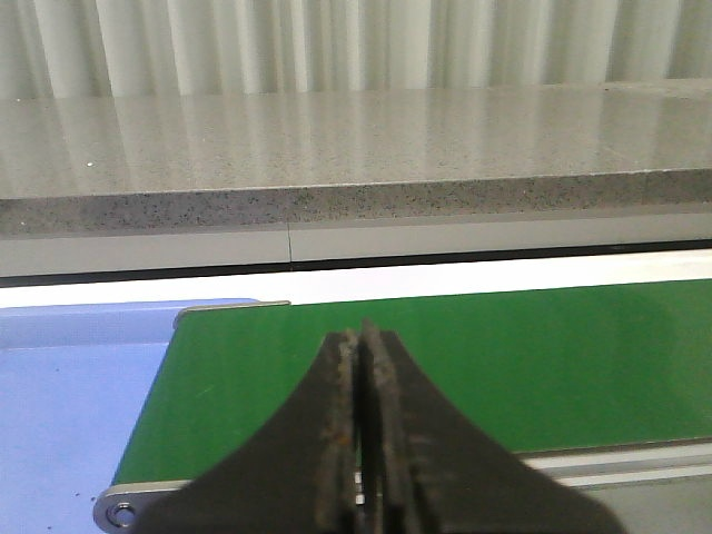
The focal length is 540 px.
Question: Depth comparison between the surface at [566, 442] and the surface at [303, 316]: which is farther?
1) the surface at [303, 316] 2) the surface at [566, 442]
Answer: 1) the surface at [303, 316]

Question: Relative to the camera, is the surface at [272, 229] farther off than the surface at [88, 80]?
1) Yes 2) No
Answer: 2) No

Question: Say which is nearer to the lens: the surface at [68, 43] or the surface at [6, 326].
1) the surface at [68, 43] 2) the surface at [6, 326]
Answer: 2) the surface at [6, 326]

Question: In this picture, how far from the camera is the surface at [437, 77]?
1) 483 mm 2) 2318 mm 3) 1058 mm 4) 5078 mm
Answer: 3) 1058 mm

